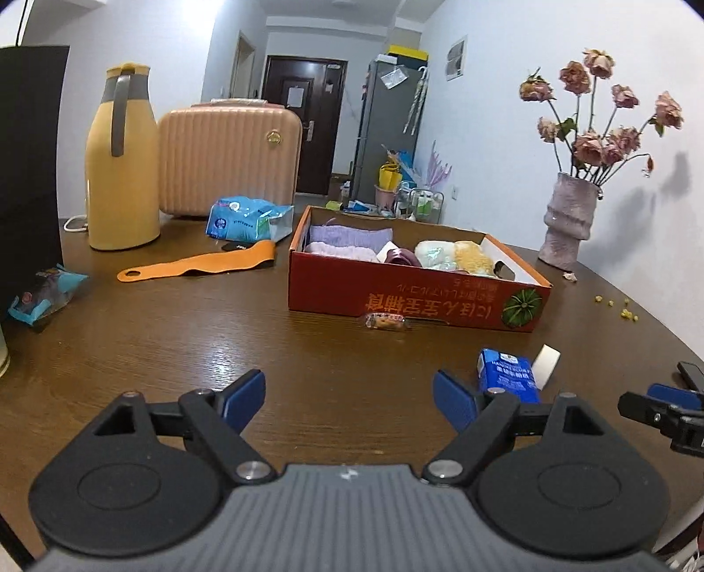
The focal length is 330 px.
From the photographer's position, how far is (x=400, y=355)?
31.9 cm

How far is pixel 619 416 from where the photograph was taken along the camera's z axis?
25.0 centimetres

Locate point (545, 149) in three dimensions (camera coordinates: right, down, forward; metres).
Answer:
(0.785, -0.581, 1.063)

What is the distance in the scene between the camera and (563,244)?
0.69 meters

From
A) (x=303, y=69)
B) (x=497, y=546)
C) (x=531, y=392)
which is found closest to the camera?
(x=497, y=546)

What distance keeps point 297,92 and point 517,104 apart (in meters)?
3.78

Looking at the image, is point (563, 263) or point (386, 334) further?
point (563, 263)

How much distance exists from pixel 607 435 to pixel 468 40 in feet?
8.27

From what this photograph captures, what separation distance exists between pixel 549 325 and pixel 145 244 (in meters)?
0.65

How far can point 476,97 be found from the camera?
5.392ft

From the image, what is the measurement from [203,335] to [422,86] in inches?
125.66

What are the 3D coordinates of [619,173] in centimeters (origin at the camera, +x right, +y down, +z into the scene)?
(78.4, -35.1, 66.8)

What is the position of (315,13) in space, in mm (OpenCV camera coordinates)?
(-459, -3705, 3153)

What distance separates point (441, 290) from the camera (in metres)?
0.35

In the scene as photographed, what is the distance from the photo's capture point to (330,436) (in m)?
0.22

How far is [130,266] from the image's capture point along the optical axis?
39.9cm

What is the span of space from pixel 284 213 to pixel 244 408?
0.48 m

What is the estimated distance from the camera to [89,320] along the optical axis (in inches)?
10.82

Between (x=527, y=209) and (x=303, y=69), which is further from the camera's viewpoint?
(x=303, y=69)

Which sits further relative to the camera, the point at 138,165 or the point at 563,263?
the point at 563,263

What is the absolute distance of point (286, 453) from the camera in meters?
0.20

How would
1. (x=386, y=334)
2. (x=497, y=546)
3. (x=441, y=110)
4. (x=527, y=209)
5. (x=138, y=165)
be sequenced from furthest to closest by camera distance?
(x=441, y=110), (x=527, y=209), (x=138, y=165), (x=386, y=334), (x=497, y=546)

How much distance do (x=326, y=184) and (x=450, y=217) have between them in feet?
10.08
